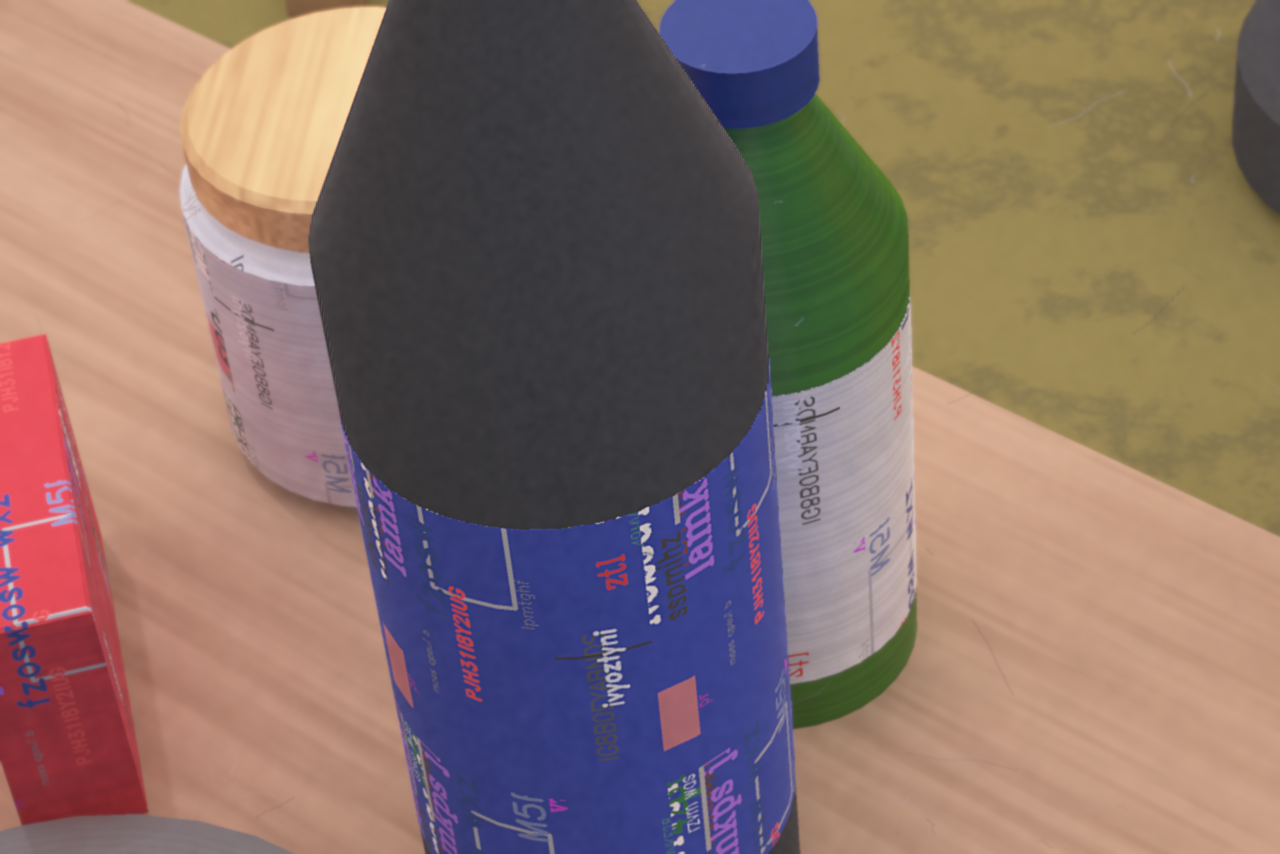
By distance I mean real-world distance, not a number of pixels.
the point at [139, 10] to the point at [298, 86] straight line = 20.6 centimeters
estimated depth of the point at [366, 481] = 54.1 centimeters
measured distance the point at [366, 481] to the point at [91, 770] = 15.8 centimeters
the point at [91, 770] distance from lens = 66.8 centimeters
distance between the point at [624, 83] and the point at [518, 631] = 10.4 centimeters
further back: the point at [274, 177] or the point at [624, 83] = the point at [274, 177]
